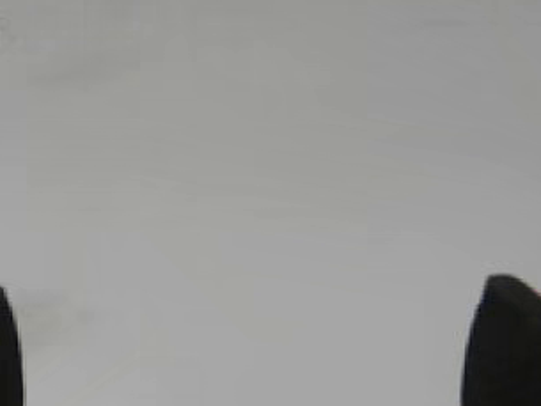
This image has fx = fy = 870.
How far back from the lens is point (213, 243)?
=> approximately 393 millimeters
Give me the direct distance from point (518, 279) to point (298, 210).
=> approximately 102 millimeters
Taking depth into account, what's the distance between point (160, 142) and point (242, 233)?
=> approximately 67 millimeters
